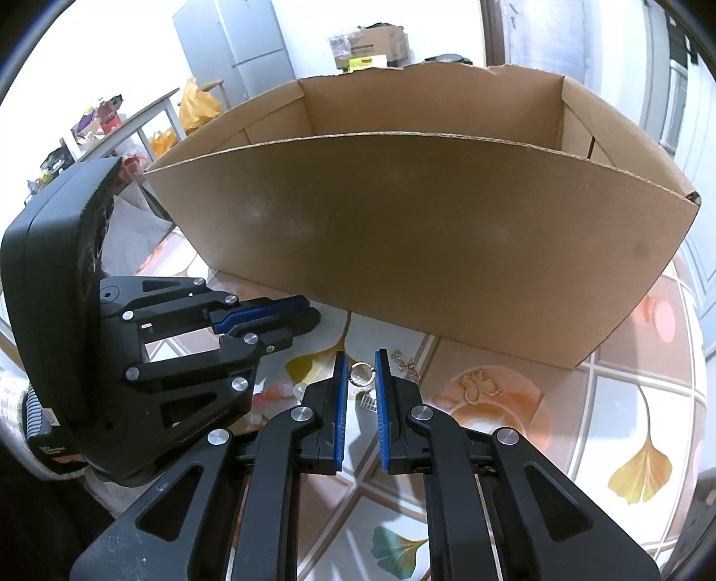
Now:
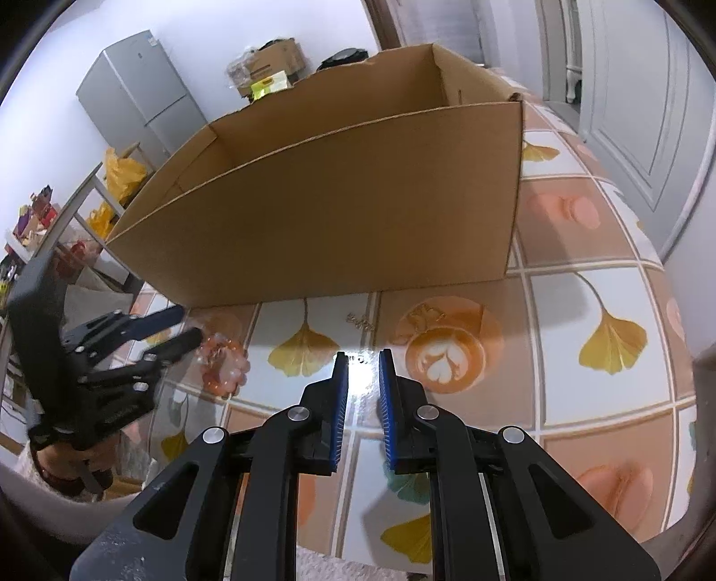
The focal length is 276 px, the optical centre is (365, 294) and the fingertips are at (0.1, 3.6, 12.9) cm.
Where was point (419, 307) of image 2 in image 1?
[476, 371]
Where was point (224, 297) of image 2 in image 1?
[258, 273]
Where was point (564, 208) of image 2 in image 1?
[647, 308]
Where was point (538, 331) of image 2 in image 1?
[584, 440]
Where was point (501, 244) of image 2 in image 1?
[596, 335]
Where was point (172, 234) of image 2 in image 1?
[224, 185]
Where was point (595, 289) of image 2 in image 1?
[650, 411]
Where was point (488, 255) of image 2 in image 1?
[574, 341]
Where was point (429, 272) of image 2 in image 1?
[499, 334]
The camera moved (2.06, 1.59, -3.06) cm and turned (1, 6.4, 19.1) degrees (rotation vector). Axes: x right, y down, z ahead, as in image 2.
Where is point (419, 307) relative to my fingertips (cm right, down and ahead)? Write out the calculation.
Same point in image 1: (476, 371)
Lens distortion: too large to triangulate
Estimated depth ~ 16.8 cm
Right of the camera = (x - centre x) * depth / focal length = (419 - 365) * 16.8 / 276 = 3.3 cm
Down from the camera = (y - centre y) * depth / focal length = (307 - 294) * 16.8 / 276 = 0.8 cm
Offset = (right, down, depth) - fingertips = (3.3, 0.8, 16.8) - (0.1, 3.6, 12.9) = (3.2, -2.8, 3.9) cm
If I closed now, would that point be between the fingertips? no
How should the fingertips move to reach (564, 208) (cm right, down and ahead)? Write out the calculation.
Same point in image 1: (647, 308)
Lens distortion: too large to triangulate
Estimated depth ~ 16.4 cm
Right of the camera ~ 15.4 cm
Down from the camera ~ -6.7 cm
Offset = (right, down, depth) - fingertips = (15.4, -6.7, 16.4) - (0.1, 3.6, 12.9) = (15.3, -10.3, 3.5) cm
If I closed now, would that point be between the fingertips? no
